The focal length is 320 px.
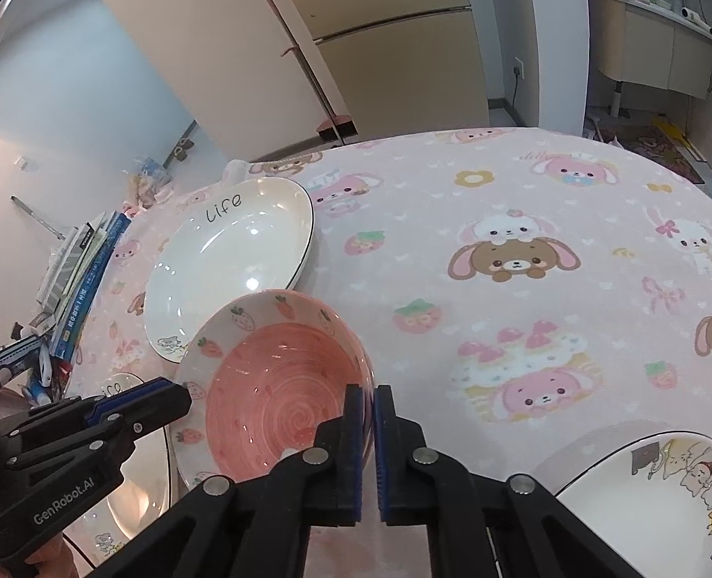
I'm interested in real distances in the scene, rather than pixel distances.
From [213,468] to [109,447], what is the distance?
0.242ft

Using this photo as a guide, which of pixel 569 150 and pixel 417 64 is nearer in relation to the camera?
pixel 569 150

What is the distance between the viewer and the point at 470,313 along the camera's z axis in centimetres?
19.7

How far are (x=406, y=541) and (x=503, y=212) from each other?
0.24 meters

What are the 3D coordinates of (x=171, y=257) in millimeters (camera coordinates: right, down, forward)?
(-206, -38, 310)

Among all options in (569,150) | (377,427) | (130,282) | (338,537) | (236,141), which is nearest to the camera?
(377,427)

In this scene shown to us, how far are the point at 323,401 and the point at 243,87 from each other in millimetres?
1693

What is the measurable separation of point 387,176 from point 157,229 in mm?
361

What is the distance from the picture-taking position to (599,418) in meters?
0.13

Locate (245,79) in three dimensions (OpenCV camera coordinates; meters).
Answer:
(-0.557, -1.072, 1.277)

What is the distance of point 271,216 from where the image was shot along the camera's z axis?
1.031 ft

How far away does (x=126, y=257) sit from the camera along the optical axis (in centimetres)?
42.4

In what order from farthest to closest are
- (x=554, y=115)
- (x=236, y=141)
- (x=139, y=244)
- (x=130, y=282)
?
1. (x=236, y=141)
2. (x=554, y=115)
3. (x=139, y=244)
4. (x=130, y=282)

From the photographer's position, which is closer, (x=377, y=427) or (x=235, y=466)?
(x=377, y=427)

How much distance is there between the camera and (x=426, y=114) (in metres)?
1.03

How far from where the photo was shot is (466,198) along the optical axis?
0.813ft

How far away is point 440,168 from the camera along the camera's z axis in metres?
0.28

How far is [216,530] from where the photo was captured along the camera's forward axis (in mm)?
48

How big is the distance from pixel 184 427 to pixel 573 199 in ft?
1.07

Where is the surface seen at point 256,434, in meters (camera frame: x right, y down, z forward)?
(-0.061, 0.087, 0.171)

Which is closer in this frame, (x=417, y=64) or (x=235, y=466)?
(x=235, y=466)

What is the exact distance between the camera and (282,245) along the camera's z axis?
0.948ft

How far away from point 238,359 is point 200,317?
12.6 centimetres
